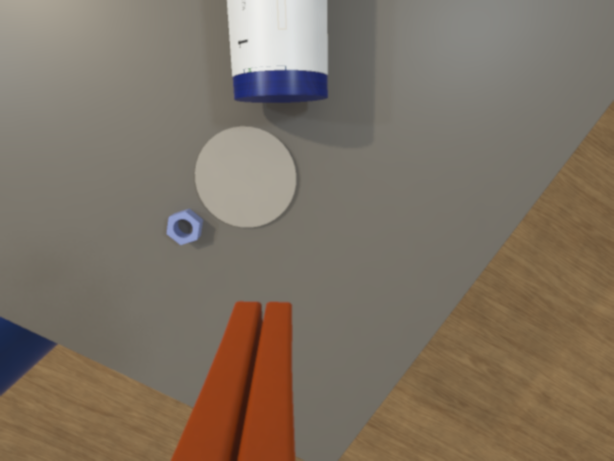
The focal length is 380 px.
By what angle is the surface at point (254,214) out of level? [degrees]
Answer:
0
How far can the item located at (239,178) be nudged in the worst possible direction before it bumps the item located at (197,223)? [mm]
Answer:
11
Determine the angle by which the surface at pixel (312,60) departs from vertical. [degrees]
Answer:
50
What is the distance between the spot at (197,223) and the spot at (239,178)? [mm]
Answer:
52
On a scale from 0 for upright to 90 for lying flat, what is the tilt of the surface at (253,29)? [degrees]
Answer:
64
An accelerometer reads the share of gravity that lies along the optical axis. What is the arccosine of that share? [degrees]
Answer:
15
